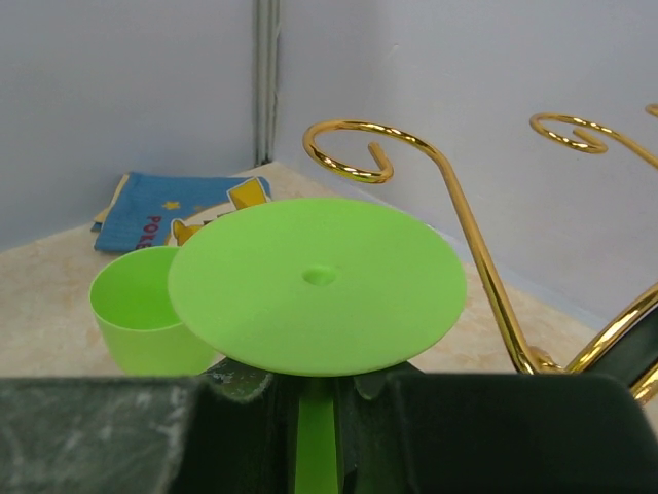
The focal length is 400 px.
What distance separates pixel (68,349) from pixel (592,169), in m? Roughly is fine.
roughly 0.62 metres
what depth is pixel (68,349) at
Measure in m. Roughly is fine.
roughly 0.41 metres
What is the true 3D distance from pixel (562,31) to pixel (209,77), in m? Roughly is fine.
roughly 0.53 metres
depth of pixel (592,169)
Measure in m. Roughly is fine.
roughly 0.48 metres
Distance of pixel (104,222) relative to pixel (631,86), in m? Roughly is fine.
roughly 0.66 metres
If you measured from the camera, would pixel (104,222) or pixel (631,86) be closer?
pixel (631,86)
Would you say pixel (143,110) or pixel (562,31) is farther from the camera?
pixel (143,110)
